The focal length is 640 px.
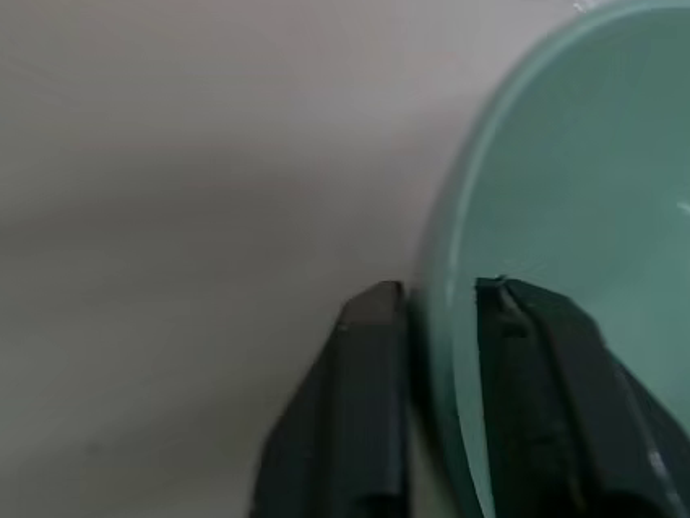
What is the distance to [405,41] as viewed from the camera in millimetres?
169

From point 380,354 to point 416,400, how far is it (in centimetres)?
1.6

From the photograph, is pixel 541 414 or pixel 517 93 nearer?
pixel 541 414

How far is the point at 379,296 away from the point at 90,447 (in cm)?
5.5

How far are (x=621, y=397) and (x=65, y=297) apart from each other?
0.090 metres

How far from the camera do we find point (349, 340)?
2.91 inches

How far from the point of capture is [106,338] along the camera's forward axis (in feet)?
0.367

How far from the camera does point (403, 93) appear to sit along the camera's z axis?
0.162m

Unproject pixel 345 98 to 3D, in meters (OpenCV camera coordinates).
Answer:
(0.000, -0.038, 0.152)

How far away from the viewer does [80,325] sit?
0.366ft

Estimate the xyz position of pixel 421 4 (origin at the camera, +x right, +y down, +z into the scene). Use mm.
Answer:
(22, -72, 177)

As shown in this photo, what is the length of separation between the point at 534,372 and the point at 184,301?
70 millimetres

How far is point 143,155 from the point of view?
0.126m

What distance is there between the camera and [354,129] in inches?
5.88

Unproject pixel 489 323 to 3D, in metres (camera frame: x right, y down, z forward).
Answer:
(0.019, 0.008, 0.082)

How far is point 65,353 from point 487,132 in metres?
0.077

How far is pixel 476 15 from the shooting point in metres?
0.187

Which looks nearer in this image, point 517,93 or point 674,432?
point 674,432

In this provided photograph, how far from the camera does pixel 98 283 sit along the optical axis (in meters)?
0.115
